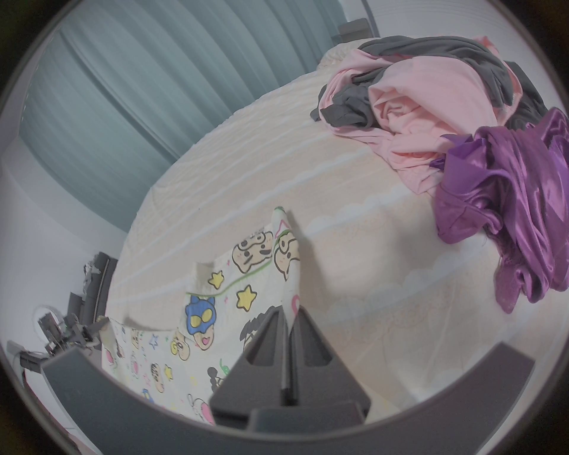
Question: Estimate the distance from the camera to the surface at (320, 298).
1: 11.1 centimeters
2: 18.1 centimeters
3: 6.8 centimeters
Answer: 1

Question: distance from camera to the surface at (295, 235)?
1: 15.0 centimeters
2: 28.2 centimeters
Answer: 1

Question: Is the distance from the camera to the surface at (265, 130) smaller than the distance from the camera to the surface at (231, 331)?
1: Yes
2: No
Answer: 2

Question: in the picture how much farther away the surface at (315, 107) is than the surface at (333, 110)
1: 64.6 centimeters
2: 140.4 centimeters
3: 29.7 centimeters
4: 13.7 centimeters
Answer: 4

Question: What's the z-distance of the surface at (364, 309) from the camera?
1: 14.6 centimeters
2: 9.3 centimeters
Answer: 2

